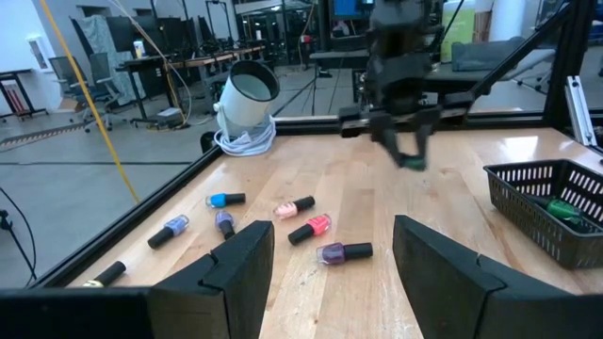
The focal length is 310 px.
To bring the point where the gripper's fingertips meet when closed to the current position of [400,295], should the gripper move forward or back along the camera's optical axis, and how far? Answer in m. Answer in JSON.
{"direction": "forward", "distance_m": 0.188}

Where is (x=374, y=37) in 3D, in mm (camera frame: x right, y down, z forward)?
(99, -190, 425)

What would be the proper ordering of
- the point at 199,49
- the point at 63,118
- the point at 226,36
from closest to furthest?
the point at 199,49 → the point at 226,36 → the point at 63,118

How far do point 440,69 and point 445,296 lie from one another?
115.2 centimetres

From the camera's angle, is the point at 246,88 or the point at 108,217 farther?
the point at 108,217

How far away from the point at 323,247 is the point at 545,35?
0.620 m

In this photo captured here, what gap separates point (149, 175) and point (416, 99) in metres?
2.701

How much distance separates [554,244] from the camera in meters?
0.296

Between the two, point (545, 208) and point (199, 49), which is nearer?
point (545, 208)

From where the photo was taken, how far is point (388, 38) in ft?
1.304

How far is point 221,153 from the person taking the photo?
716 millimetres

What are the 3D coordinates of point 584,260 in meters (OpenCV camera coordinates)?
(0.269, 0.084, 0.290)

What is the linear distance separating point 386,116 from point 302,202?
0.169 metres

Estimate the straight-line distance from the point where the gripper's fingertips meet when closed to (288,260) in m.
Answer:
0.268

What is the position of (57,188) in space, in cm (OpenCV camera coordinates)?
(-215.2, 13.8, 263.8)

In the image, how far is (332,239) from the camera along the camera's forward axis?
15.32 inches

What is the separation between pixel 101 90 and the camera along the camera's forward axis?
3818 mm

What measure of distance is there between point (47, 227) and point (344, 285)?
248.7 cm

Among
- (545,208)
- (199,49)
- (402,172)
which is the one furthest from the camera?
(199,49)

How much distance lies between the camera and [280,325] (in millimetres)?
283

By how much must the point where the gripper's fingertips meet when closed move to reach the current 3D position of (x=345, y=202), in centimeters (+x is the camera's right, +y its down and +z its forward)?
(5.3, 2.6, 35.5)

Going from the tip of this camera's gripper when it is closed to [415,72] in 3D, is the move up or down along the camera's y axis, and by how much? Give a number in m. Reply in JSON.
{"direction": "up", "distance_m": 0.144}

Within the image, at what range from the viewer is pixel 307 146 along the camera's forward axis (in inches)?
28.01

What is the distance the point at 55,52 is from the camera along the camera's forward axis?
443.6 centimetres

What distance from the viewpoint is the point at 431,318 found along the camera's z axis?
79mm

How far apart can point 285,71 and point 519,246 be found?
430.7 centimetres
